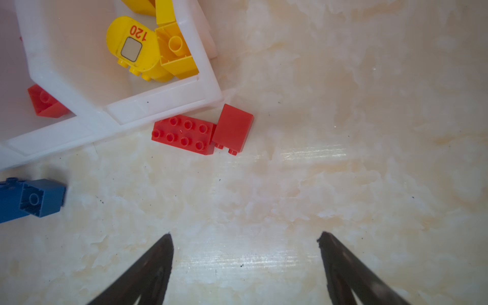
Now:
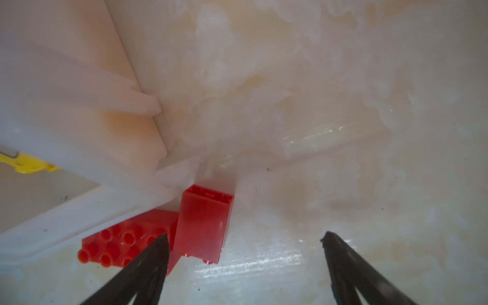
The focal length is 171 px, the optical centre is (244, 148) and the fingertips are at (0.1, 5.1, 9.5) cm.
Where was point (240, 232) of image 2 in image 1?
[254, 143]
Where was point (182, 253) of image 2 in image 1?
[217, 143]
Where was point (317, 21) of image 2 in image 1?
[322, 15]
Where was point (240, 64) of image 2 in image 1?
[271, 34]
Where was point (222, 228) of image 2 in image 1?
[246, 128]
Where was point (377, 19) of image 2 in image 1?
[358, 18]
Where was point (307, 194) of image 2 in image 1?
[301, 121]
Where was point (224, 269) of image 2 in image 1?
[240, 163]
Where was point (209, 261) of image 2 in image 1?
[234, 150]
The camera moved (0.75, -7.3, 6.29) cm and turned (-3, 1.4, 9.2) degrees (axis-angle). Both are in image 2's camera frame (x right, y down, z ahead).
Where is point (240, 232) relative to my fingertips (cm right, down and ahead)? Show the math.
In image 1: (254, 143)
Lens distortion: small
Without the rotation = (254, 143) rotated by (3, -1.4, -9.2) degrees = (248, 133)
Parallax in y = 133 − 232 = -99 px
Pixels from centre = 133 − 148 = -15 px
Depth = (focal length × move down − pixels from centre × move ahead) / parallax = (171 × (-7.3) − (-15) × 6.29) / (-99) = (-1248.3 − (-94.35)) / (-99) = -1153.95 / (-99) = 11.7 cm
Right of the camera ≈ -0.3 cm
Down from the camera ≈ 5.4 cm
From the fingertips = (right, down, depth) − fingertips = (-0.3, 5.4, 11.7) − (0.1, 5.1, 9.5) = (-0.4, 0.3, 2.2) cm
Between the fingers? no
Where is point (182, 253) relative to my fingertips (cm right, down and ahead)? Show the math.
In image 1: (217, 143)
Lens distortion: small
Without the rotation = (217, 143) rotated by (3, -1.4, -9.2) degrees = (211, 139)
Parallax in y = 139 − 253 = -114 px
Pixels from centre = 139 − 148 = -9 px
Depth = (focal length × move down − pixels from centre × move ahead) / parallax = (171 × (-7.3) − (-9) × 6.29) / (-114) = (-1248.3 − (-56.61)) / (-114) = -1191.69 / (-114) = 10.5 cm
Right of the camera ≈ -3.8 cm
Down from the camera ≈ 6.1 cm
From the fingertips = (right, down, depth) − fingertips = (-3.8, 6.1, 10.5) − (0.1, 5.1, 9.5) = (-3.9, 1.0, 1.0) cm
Between the fingers? maybe
